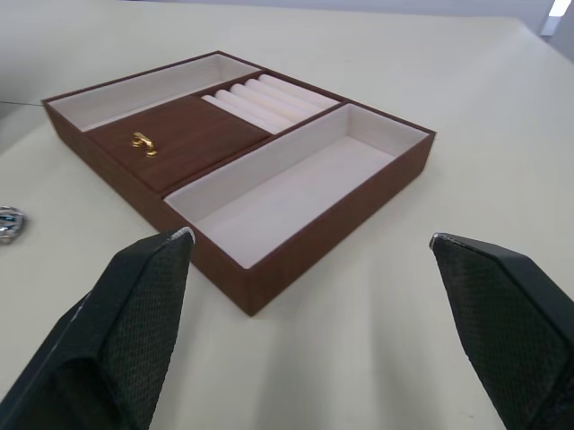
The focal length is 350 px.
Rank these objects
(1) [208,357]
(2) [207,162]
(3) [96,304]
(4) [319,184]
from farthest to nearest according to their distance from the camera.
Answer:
(4) [319,184]
(2) [207,162]
(1) [208,357]
(3) [96,304]

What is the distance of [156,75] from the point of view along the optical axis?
0.912 ft

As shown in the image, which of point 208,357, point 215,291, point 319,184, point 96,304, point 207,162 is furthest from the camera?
point 319,184

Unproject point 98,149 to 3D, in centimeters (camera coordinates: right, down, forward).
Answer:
(-10.4, -3.7, 19.2)

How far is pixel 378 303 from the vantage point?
15.2cm

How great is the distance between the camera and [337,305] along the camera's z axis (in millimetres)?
151

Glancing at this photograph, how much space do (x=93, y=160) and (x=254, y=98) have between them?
0.374ft

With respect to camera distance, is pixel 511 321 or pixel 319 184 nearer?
pixel 511 321

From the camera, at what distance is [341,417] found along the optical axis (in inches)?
4.65

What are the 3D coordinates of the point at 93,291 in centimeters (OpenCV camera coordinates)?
(-3.6, 1.4, 6.4)

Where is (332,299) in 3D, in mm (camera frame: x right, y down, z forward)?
(20, 37, 153)

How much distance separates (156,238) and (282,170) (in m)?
0.14

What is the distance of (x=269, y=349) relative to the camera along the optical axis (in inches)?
5.33

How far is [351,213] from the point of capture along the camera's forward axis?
171 millimetres

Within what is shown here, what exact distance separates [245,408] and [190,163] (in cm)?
11.6

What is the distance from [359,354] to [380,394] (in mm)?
16

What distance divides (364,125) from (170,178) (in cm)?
13.5

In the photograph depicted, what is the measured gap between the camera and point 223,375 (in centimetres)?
12.8

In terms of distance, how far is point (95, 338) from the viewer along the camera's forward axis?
0.185 ft

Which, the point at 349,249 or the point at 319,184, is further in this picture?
the point at 319,184

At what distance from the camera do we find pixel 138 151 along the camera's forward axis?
188 millimetres

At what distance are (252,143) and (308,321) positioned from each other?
0.341ft
